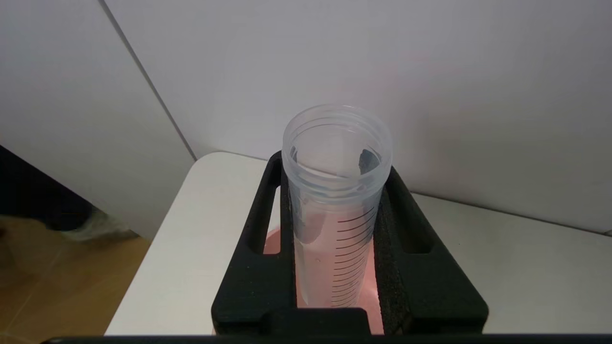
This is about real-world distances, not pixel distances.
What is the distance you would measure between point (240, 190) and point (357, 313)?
0.821 ft

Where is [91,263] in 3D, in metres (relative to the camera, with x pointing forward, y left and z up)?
(1.024, 0.708, -0.315)

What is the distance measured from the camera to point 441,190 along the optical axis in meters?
0.284

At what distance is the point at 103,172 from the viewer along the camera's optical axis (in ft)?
1.591

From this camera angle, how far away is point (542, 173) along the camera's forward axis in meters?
0.228

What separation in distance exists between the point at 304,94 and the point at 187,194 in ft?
0.532

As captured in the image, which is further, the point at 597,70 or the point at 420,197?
the point at 420,197

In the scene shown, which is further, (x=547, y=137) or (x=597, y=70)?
(x=547, y=137)

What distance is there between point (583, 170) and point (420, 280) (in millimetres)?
225

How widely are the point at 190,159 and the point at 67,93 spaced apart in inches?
5.13

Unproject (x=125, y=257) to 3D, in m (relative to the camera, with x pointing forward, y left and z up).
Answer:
(1.031, 0.595, -0.295)

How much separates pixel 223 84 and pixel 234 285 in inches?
7.35

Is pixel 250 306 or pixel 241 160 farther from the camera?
pixel 241 160

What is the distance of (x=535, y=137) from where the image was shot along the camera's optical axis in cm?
20.0

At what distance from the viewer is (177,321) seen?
0.804 ft

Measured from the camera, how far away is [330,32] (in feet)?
0.558

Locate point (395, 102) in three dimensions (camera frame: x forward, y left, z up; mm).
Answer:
(202, -61, 44)

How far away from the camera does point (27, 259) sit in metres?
1.040

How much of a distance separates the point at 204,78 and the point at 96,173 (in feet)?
1.275

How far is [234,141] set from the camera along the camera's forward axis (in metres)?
0.297

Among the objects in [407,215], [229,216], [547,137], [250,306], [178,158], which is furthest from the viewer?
[178,158]

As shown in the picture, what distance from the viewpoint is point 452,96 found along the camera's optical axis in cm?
18.8

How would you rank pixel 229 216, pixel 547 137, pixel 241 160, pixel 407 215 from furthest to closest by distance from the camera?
1. pixel 241 160
2. pixel 229 216
3. pixel 547 137
4. pixel 407 215
